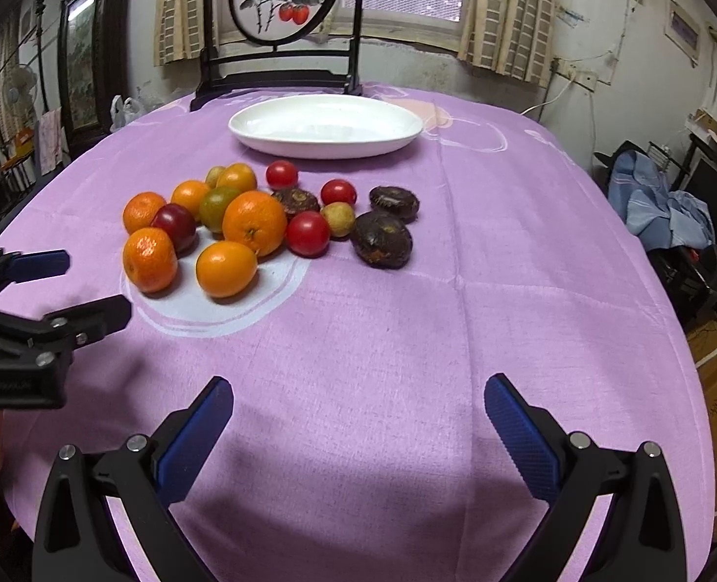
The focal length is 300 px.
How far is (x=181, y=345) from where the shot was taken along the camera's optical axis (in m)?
0.15

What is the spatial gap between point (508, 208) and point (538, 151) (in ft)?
0.82

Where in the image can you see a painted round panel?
[280,31]

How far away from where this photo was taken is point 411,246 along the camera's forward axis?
203 millimetres

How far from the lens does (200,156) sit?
0.32m

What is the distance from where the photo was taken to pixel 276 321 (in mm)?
170

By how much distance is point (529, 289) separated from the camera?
0.19m

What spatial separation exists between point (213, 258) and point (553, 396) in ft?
0.69

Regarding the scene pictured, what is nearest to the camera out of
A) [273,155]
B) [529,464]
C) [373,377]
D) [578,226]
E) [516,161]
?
[529,464]

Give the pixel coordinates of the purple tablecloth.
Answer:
(462,291)

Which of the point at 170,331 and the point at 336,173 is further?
the point at 336,173

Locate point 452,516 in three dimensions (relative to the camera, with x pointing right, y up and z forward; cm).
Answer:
(4.1, -9.9, 10.1)

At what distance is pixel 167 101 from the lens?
1078 millimetres

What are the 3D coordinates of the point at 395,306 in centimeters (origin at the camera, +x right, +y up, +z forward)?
(2.2, -0.9, 18.2)

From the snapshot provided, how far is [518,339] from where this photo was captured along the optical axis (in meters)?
0.17

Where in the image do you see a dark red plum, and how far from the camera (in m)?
[176, 224], 0.185 m

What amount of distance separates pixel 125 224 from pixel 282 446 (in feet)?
0.72

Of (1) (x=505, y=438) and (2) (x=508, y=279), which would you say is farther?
(2) (x=508, y=279)

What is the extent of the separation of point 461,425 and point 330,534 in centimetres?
8.0

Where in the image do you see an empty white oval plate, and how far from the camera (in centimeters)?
(325, 125), 38.9 centimeters

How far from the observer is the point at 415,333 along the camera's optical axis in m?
0.17
